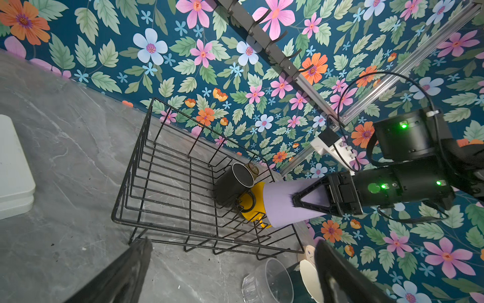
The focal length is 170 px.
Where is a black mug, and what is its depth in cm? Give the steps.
Location: (234, 183)
Endpoints: (213, 193), (252, 175)
Size in pixels = sqrt((252 - 213)^2 + (193 - 175)^2) = 43 px
Real size ≈ 12.1 cm
Depth = focal length * real size / size in pixels = 170 * 12.1 / 43 = 47.8 cm
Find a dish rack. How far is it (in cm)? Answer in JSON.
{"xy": [165, 202], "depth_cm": 40.8}
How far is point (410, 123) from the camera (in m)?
0.243
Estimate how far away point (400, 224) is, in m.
0.614
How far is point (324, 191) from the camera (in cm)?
29.1
